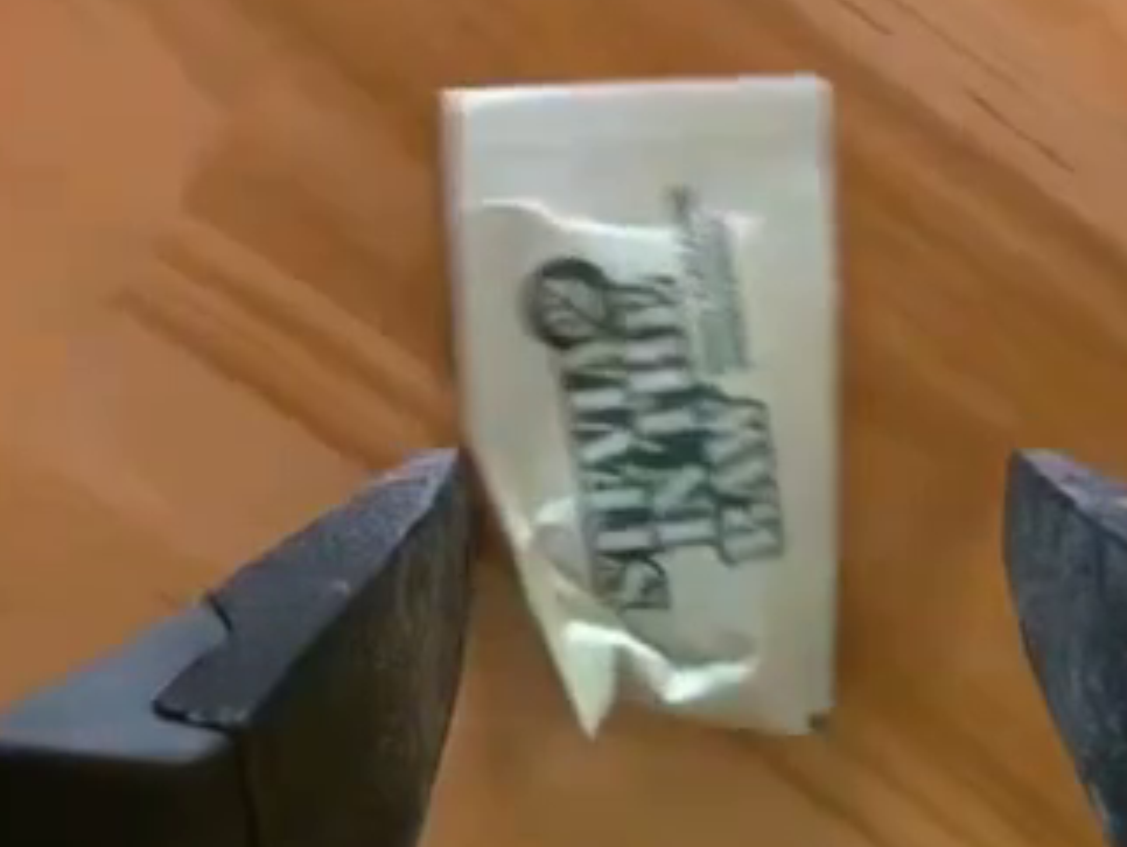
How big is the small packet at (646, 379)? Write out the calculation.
Real size ≈ 6.1 cm
Edge pixels: (635, 86), (660, 705)
Size in pixels = √((660 − 635)² + (705 − 86)²) = 620 px
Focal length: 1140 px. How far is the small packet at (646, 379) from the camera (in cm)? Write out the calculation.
Distance from the camera = focal length × real size / size in pixels = 1140 × 6.1 / 620 = 11.2 cm
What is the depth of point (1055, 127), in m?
0.11
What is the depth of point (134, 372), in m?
0.11
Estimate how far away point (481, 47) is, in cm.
10.7
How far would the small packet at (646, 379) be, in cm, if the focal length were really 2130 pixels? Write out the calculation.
Distance from the camera = focal length × real size / size in pixels = 2130 × 6.1 / 620 = 21.0 cm
